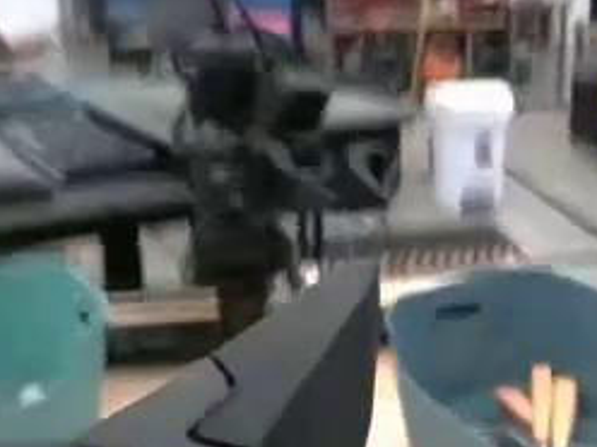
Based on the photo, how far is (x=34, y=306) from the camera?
0.78m

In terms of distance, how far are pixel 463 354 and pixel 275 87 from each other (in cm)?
29.8

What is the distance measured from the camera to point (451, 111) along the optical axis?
3694mm

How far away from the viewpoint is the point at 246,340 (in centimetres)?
8.2

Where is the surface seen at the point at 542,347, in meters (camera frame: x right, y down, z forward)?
(0.231, 0.118, 0.716)

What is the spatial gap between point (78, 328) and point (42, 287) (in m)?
0.06

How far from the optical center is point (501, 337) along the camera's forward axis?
729mm

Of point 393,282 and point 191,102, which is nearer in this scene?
point 191,102

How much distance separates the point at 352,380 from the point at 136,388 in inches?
28.36

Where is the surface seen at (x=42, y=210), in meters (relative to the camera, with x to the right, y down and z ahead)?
(-0.341, -0.021, 1.143)

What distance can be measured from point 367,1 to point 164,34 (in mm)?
3857

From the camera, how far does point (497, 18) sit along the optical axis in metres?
5.20

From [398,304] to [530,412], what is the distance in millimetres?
149

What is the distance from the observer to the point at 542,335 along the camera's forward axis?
0.71 meters

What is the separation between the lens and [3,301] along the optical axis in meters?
0.77

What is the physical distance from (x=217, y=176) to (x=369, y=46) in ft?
15.64

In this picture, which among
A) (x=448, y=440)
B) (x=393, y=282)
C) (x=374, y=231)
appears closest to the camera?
(x=448, y=440)

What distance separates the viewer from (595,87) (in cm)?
464.9

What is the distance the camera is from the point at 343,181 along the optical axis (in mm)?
681

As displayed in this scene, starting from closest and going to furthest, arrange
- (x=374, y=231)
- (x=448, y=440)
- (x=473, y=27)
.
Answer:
1. (x=448, y=440)
2. (x=374, y=231)
3. (x=473, y=27)

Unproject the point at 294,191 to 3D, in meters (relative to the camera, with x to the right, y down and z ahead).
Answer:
(0.000, -0.026, 0.627)

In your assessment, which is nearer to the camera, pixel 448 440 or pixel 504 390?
pixel 448 440

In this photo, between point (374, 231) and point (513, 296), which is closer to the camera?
point (513, 296)
